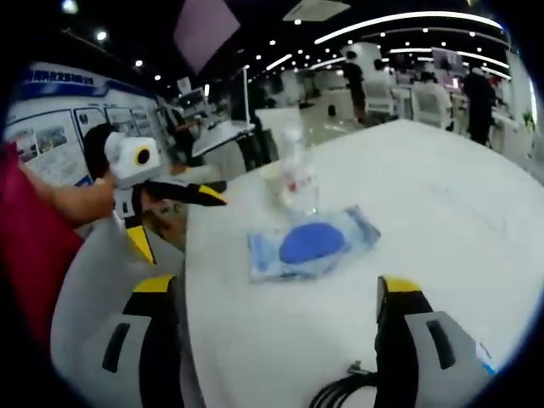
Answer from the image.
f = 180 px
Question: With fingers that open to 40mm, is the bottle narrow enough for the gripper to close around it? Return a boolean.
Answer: False

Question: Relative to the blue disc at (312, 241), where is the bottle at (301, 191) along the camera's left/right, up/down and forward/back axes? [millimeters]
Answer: 16 left / 86 up / 28 forward

